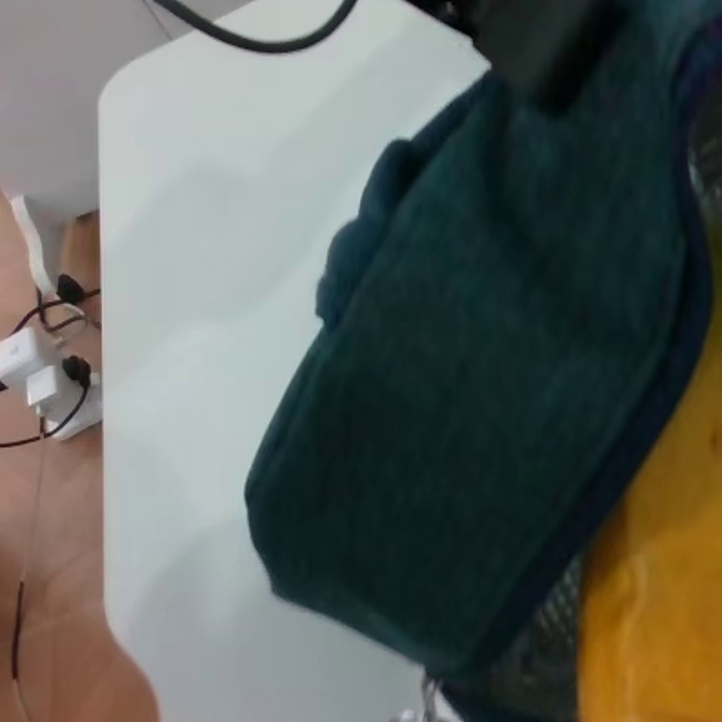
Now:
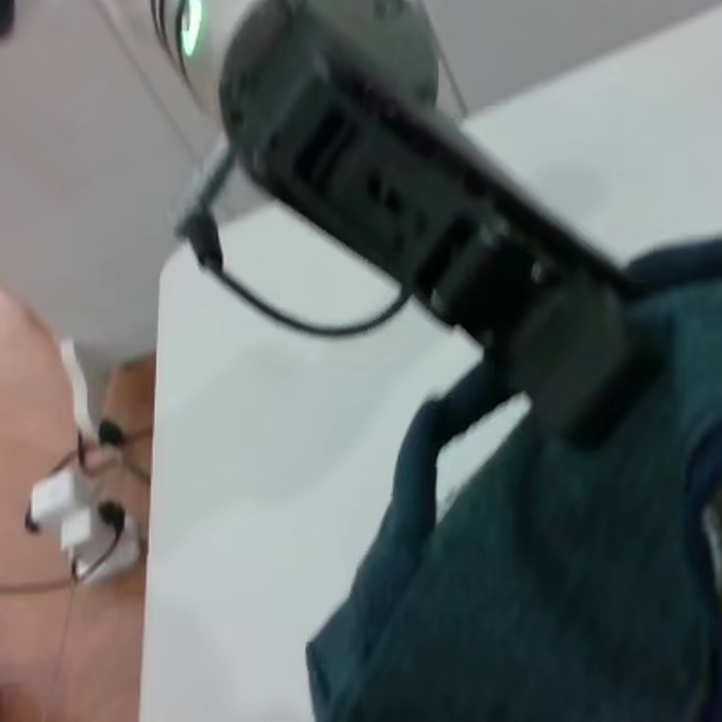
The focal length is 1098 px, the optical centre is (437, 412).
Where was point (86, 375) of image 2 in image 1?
[40, 230]
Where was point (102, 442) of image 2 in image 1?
[62, 299]
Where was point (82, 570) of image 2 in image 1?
[51, 427]
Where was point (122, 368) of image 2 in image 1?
[77, 221]
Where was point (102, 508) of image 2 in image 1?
[67, 365]
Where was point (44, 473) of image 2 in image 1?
[5, 333]
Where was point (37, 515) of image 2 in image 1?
[0, 373]
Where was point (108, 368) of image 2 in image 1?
[62, 222]
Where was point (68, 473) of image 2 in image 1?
[29, 331]
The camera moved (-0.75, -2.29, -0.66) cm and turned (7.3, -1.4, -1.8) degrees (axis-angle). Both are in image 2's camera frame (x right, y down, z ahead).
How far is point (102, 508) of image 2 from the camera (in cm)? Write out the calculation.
In image 1: (67, 365)
Lens distortion: small
Without the rotation = (67, 365) rotated by (-7.3, 1.4, 1.8) degrees = (95, 494)
Disparity in y = 494 − 508 = -14 px
Pixels from centre = 494 − 412 = 82 px
Depth = (focal length × move down − pixels from centre × move ahead) / disparity = (1098 × (-2.29) − 82 × (-0.66)) / (-14) = (-2514.42 − (-54.12)) / (-14) = -2460.3 / (-14) = 175.7 cm
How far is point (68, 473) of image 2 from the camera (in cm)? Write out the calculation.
In image 1: (29, 331)
Lens distortion: small
Without the rotation = (29, 331) rotated by (-7.3, 1.4, 1.8) degrees = (61, 459)
Disparity in y = 459 − 473 = -14 px
Pixels from centre = 459 − 412 = 47 px
Depth = (focal length × move down − pixels from centre × move ahead) / disparity = (1098 × (-2.29) − 47 × (-0.66)) / (-14) = (-2514.42 − (-31.02)) / (-14) = -2483.4 / (-14) = 177.4 cm
